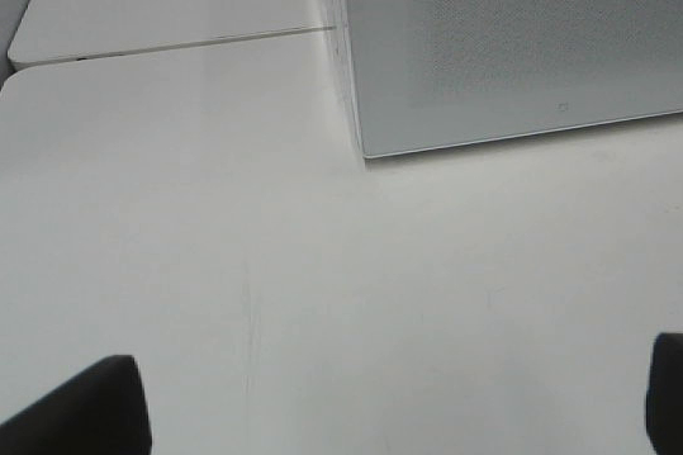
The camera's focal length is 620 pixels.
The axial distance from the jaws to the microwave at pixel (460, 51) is 14.8 in.
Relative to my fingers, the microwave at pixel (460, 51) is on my right.
